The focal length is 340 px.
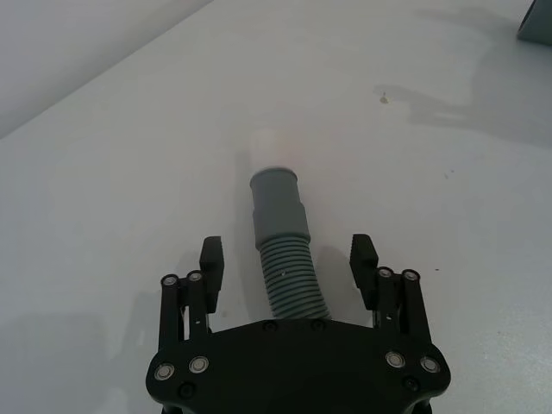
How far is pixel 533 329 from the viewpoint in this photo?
15.1 cm

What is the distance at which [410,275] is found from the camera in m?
0.139

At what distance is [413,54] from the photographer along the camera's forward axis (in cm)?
24.0

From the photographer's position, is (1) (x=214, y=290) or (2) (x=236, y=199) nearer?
(1) (x=214, y=290)

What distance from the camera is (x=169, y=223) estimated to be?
0.631 feet

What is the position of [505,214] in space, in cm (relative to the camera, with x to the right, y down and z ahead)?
(12.2, 0.3, 17.8)

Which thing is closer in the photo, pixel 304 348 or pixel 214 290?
pixel 304 348

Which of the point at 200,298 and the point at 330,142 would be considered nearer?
the point at 200,298

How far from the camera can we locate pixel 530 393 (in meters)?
0.140

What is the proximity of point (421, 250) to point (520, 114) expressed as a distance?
12.5cm

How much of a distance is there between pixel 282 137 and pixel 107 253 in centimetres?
12.0

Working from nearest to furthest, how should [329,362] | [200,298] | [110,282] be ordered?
[329,362]
[200,298]
[110,282]

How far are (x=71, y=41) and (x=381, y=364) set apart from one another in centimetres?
30.9

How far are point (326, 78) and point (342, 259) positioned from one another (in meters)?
0.129

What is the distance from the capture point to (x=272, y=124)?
0.216m

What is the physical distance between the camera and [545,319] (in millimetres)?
153

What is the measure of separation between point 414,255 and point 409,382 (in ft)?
0.274

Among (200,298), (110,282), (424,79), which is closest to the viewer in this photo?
(200,298)

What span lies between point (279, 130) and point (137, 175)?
0.093m

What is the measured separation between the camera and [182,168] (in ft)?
0.693

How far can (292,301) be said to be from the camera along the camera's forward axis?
0.478 ft

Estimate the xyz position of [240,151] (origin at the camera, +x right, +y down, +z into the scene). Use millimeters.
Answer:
(-22, -36, 214)

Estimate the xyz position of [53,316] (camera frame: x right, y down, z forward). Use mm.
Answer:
(-112, 55, 170)
